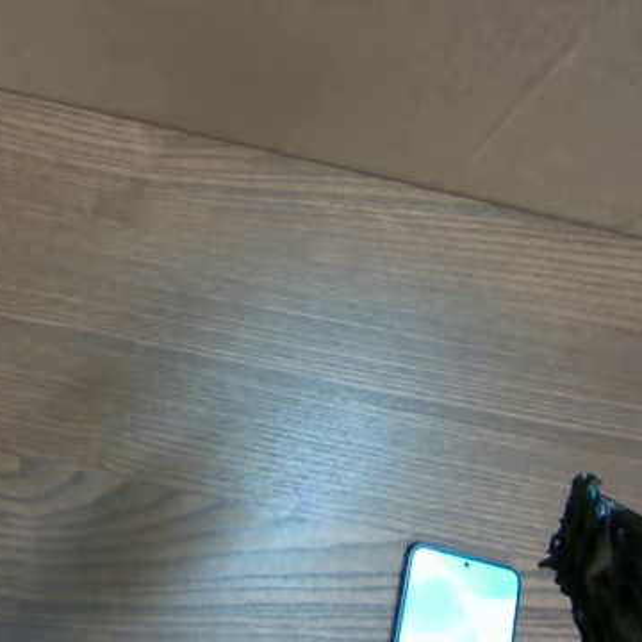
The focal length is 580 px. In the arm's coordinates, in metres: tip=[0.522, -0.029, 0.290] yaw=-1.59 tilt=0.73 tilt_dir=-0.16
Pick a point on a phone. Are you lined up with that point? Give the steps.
Phone: at (460, 594)
Where the gripper would land if it went straight down: (187, 490)
Error right in the image: about 0.177 m
Error up in the image: about -0.065 m
Image right, in the arm's axes = (cos(yaw), sin(yaw)) = (cos(-1.59), sin(-1.59)) = (-0.019, -1.000)
Image up, in the arm's axes = (-sin(yaw), cos(yaw)) = (1.000, -0.019)
Move = error right * image right + error up * image up = 0.177 * (-0.019, -1.000) + (-0.065) * (1.000, -0.019) = (-0.068, -0.176) m
Target = tip + move = (0.522, -0.029) + (-0.068, -0.176) = (0.454, -0.205) m
Distance to move = sqrt((-0.068)^2 + (-0.176)^2) = 0.189 m
Lined up (within 0.02 m)? 0.189 >= 0.02, so no
